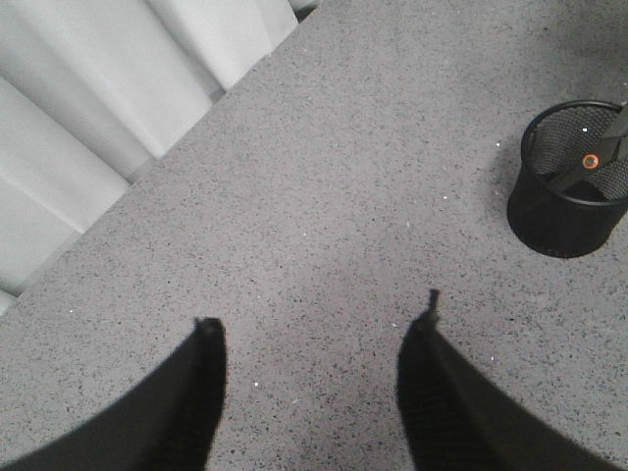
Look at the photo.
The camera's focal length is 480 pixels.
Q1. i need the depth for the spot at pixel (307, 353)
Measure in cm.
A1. The depth is 40.2 centimeters.

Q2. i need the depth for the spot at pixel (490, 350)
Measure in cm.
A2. The depth is 37.6 centimeters.

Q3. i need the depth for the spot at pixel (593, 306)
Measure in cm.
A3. The depth is 37.7 centimeters.

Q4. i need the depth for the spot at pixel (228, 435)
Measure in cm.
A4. The depth is 38.4 centimeters.

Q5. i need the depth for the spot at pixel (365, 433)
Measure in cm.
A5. The depth is 36.6 centimeters.

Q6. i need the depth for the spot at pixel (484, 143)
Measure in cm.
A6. The depth is 46.4 centimeters.

